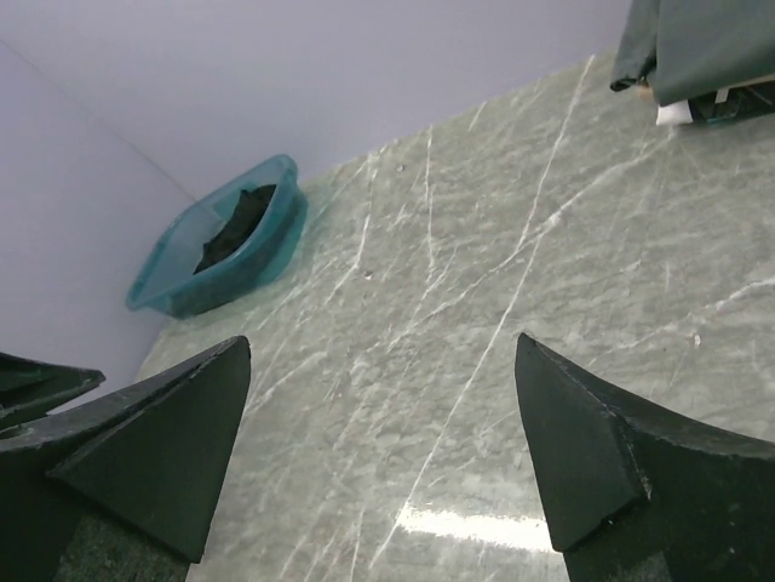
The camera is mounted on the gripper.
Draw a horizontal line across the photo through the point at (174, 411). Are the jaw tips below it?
No.
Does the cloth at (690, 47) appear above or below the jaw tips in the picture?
The cloth at (690, 47) appears above the jaw tips in the picture.
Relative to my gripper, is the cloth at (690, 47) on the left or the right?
Going by the photo, right.
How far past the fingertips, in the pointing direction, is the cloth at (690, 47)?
306 mm in the pointing direction.
